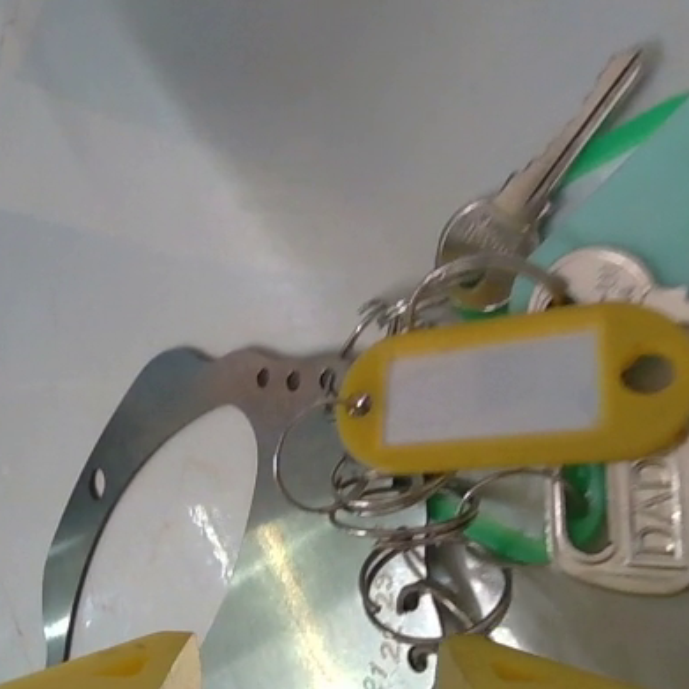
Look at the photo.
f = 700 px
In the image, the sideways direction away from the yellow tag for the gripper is left.
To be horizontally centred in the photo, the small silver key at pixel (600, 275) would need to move left.
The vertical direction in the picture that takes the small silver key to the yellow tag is down.
